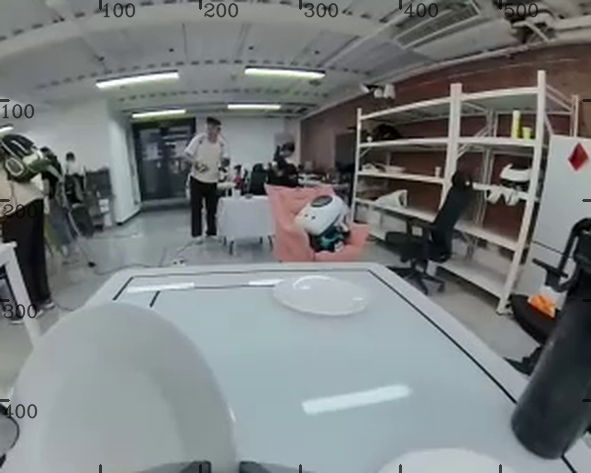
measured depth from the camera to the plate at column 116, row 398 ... 0.12 meters
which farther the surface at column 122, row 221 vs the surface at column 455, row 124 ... the surface at column 122, row 221
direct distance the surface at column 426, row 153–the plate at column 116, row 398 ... 4.54 meters
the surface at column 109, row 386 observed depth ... 0.12 meters
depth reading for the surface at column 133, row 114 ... 5.86 meters
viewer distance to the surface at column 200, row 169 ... 3.69 meters
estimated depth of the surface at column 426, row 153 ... 4.06 meters
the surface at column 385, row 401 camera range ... 0.25 meters
